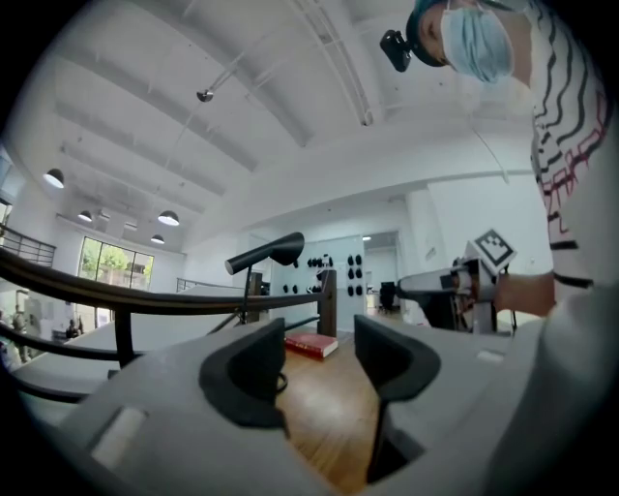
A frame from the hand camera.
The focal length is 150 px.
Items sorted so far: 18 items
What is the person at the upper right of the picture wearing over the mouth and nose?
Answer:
A light blue face mask
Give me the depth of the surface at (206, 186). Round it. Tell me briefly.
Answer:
Estimated at 359cm.
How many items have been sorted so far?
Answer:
18 items
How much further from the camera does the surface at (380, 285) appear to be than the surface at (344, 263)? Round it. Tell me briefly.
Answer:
The surface at (380, 285) sits 281cm further back.
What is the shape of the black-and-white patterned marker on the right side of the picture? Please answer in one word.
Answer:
Square
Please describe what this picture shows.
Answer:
A fisheye view from a gripper shows a bright, white-walled room with a railing, hanging lamps, items on a wooden surface, and a person in a face mask on the right.
